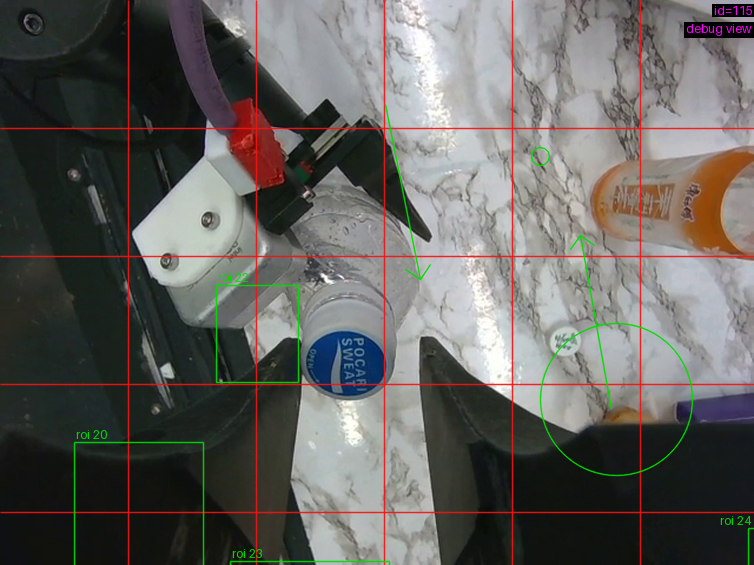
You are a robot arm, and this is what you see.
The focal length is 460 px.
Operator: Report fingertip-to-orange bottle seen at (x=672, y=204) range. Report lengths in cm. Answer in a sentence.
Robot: The orange bottle seen at (x=672, y=204) sits 22.9 cm from the gripper's fingertips.
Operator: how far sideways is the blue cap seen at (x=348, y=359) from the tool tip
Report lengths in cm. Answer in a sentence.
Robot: The lateral move that lines the hand up with the blue cap seen at (x=348, y=359) is 0.4 cm left.
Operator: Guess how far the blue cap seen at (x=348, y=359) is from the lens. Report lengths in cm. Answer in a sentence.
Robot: The range from the camera to the blue cap seen at (x=348, y=359) is 14.1 cm.
